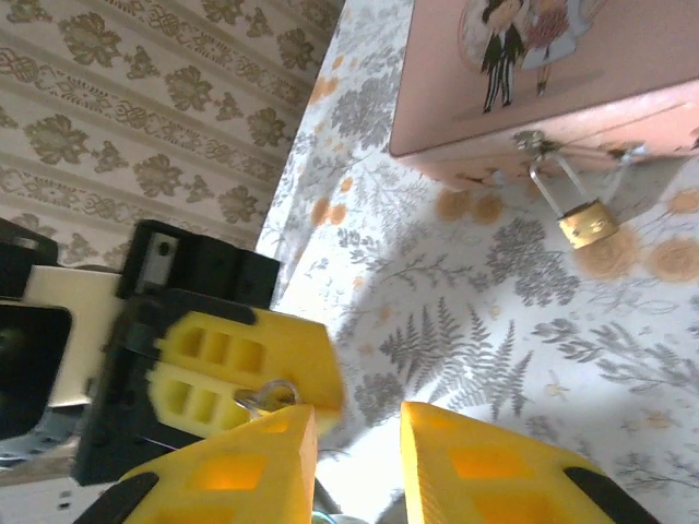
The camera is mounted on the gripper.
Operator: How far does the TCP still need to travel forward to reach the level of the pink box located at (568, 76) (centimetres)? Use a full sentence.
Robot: The approach-axis offset between the TCP and the pink box located at (568, 76) is 20.6 cm.
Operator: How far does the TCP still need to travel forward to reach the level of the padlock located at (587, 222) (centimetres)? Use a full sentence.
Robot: The approach-axis offset between the TCP and the padlock located at (587, 222) is 20.3 cm.
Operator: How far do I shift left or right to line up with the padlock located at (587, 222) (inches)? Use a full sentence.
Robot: The side offset from the fingertips to the padlock located at (587, 222) works out to 6.3 in to the right.
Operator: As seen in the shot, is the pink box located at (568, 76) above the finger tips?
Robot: Yep.
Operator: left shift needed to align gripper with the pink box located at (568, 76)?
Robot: Nope
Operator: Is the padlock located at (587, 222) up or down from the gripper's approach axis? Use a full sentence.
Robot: In the gripper's frame, the vertical direction toward the padlock located at (587, 222) is down.
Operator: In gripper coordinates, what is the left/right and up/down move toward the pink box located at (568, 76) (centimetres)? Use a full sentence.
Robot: In the gripper's frame, pointing the fingers straight at the pink box located at (568, 76) calls for a shift of 13.0 cm to the right and 6.5 cm up.
